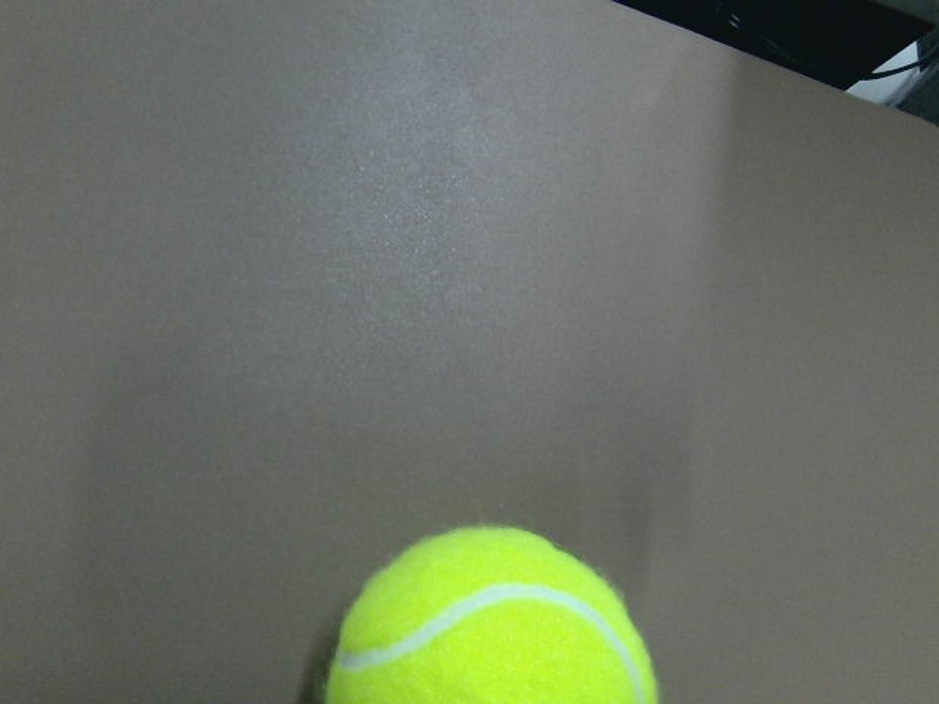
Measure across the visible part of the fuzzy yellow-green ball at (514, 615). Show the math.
Physical size ~ 6.6 cm
Edge pixels: (346, 615), (628, 615)
Size in pixels = 628 - 346 = 282 px
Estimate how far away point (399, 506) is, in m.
0.18
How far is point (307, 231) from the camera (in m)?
0.19
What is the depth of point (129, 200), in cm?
18.1
